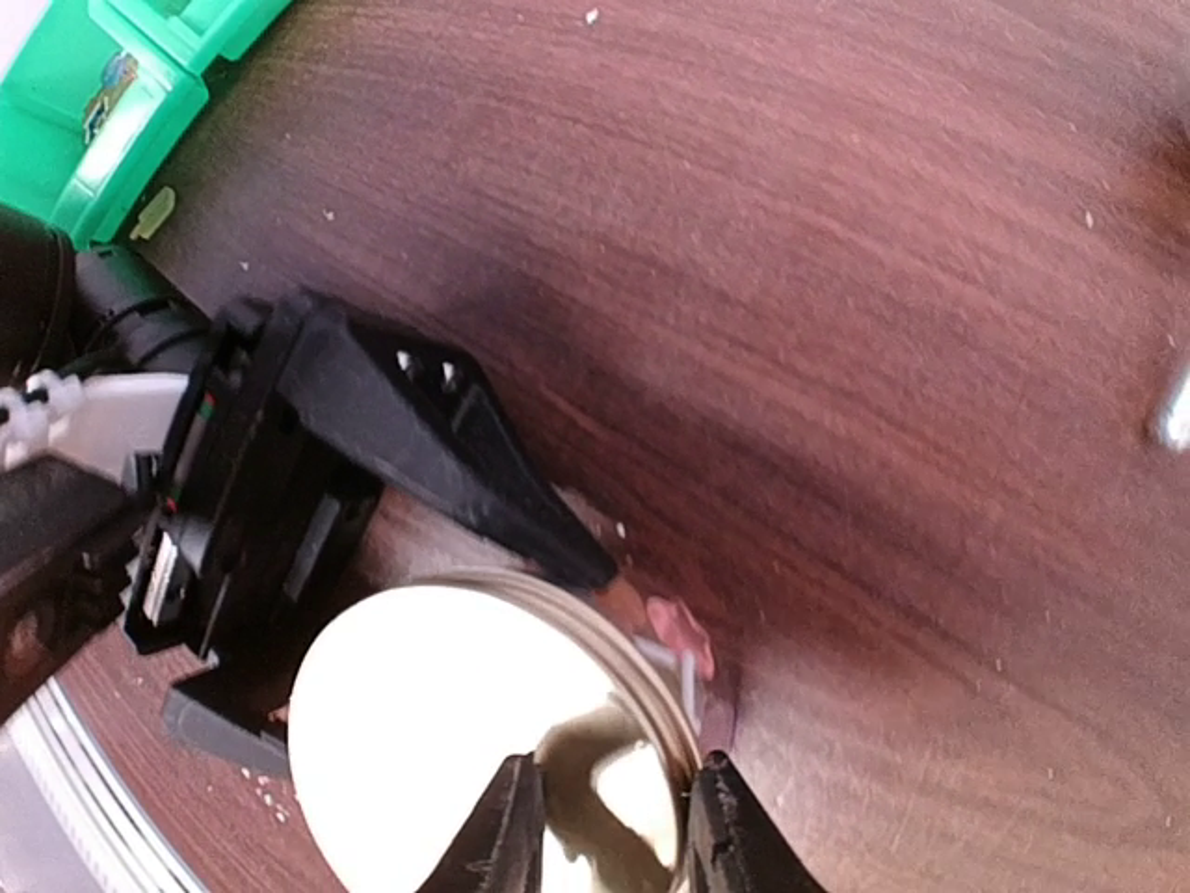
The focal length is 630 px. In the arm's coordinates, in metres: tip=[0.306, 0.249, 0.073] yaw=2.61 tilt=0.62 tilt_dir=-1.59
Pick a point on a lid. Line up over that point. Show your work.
Lid: at (436, 679)
Going straight down, the gripper lands at: (614, 780)
Offset right in the picture ≈ -0.032 m
Offset up in the picture ≈ 0.015 m
Picture right, in the arm's axes = (cos(yaw), sin(yaw)) = (cos(2.61), sin(2.61)) = (-0.862, 0.507)
Picture up, in the arm's axes = (-sin(yaw), cos(yaw)) = (-0.507, -0.862)
Move = offset right * picture right + offset up * picture up = -0.032 * (-0.862, 0.507) + 0.015 * (-0.507, -0.862) = (0.020, -0.029) m
Goal = tip + move = (0.306, 0.249) + (0.020, -0.029) = (0.326, 0.220) m
Distance to move = sqrt(0.020^2 + (-0.029)^2) = 0.035 m
Already lined up (within 0.02 m)? 0.035 >= 0.02, so no
